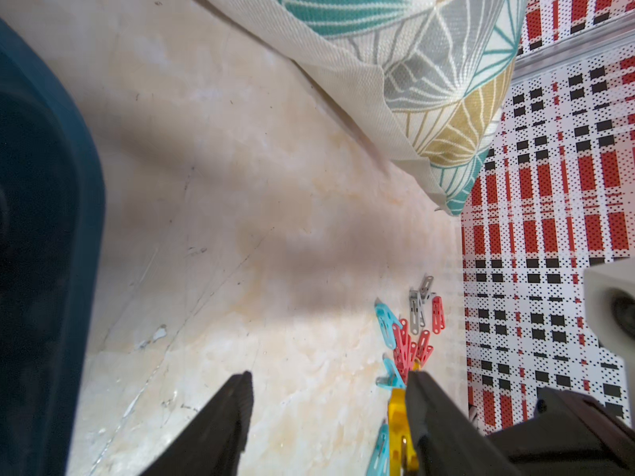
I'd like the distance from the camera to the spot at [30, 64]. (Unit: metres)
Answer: around 0.069 metres
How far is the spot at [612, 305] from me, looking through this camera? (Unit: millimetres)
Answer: around 96 millimetres
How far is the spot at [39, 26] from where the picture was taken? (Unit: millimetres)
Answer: around 119 millimetres
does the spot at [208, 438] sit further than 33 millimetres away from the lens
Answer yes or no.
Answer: yes
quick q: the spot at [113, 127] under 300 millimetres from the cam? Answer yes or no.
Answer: yes
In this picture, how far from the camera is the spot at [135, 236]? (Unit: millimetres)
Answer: around 141 millimetres
